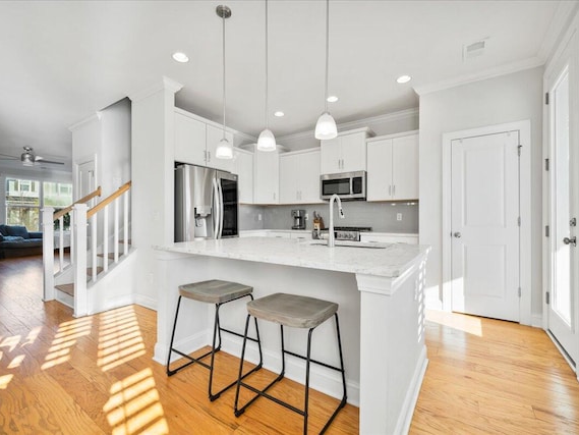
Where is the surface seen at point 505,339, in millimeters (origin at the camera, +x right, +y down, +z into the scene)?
(1908, 1078, 2496)

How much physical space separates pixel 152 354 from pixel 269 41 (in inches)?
111

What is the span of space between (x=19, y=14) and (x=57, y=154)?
610cm

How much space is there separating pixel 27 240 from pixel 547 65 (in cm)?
1080

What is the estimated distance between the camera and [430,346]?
7.76 feet

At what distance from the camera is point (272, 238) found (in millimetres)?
2543

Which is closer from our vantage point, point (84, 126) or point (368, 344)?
point (368, 344)

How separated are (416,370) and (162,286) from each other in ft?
5.96

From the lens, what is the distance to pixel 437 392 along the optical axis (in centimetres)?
174

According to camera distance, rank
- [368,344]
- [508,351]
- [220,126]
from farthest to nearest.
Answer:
1. [220,126]
2. [508,351]
3. [368,344]

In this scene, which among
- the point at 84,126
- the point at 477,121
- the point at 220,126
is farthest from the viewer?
the point at 84,126

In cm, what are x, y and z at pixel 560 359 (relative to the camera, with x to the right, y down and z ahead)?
(205, 107, 214)

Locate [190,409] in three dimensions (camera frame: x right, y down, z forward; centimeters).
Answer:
(-55, 106, 158)

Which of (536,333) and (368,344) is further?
(536,333)

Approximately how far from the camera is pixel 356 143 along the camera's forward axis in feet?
13.8

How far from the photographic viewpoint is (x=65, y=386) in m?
1.79

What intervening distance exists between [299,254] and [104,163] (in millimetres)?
4181

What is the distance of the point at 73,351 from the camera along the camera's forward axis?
2268mm

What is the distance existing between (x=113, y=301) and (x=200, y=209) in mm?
1492

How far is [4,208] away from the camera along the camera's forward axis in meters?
8.36

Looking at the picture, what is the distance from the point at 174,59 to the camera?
2838mm

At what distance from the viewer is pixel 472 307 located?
3072mm

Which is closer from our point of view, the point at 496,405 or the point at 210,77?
the point at 496,405
